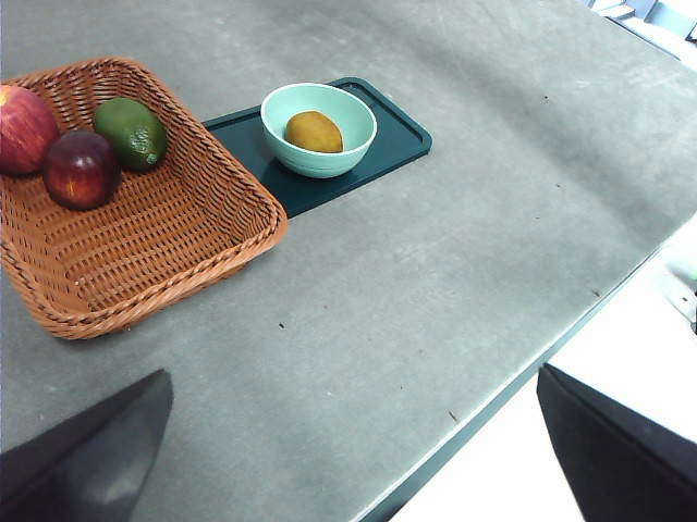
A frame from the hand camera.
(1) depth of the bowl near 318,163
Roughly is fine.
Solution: roughly 20 inches
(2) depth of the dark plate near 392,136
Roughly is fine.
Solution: roughly 24 inches
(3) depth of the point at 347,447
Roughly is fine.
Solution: roughly 14 inches
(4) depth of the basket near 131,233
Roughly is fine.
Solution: roughly 17 inches
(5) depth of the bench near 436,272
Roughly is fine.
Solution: roughly 19 inches
